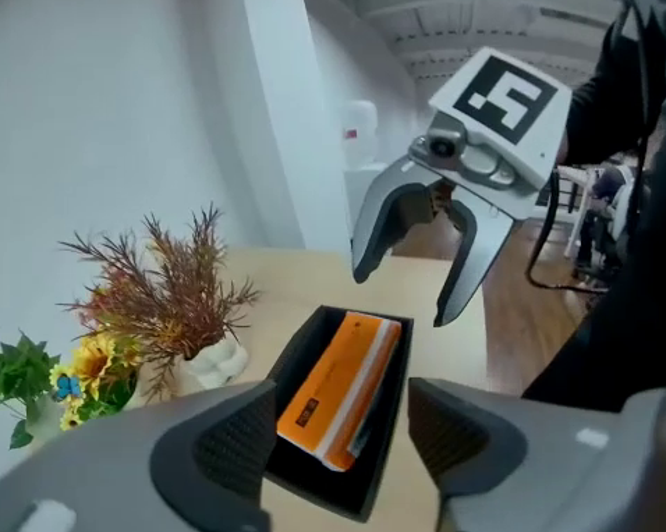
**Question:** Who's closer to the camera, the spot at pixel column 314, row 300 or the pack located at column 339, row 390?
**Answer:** the pack located at column 339, row 390

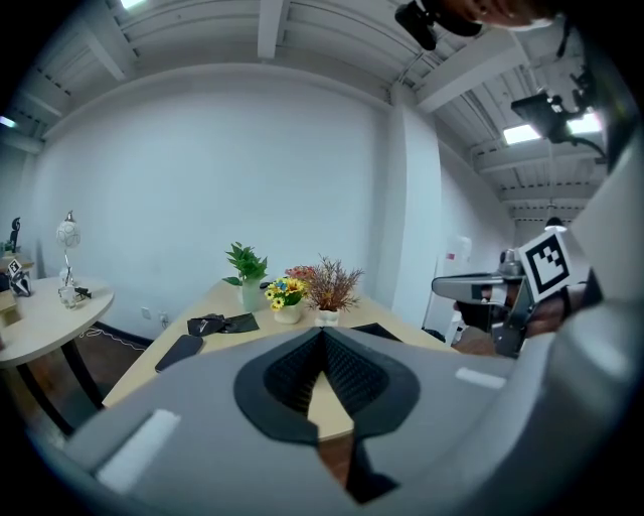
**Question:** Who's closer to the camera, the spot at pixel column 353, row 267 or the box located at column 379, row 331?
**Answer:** the box located at column 379, row 331

